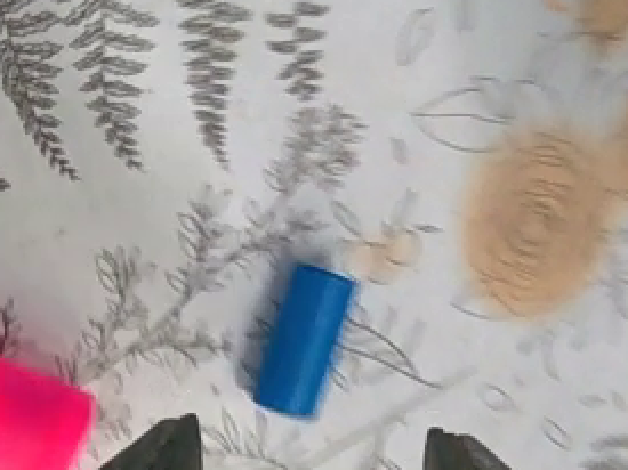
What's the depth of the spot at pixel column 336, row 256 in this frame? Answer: ~21.6 cm.
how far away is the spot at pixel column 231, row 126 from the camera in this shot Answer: ~20.1 cm.
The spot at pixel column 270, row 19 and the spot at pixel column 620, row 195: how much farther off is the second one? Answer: ~4.9 cm.
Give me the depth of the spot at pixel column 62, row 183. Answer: ~18.8 cm.
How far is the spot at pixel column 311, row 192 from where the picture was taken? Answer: ~21.1 cm.
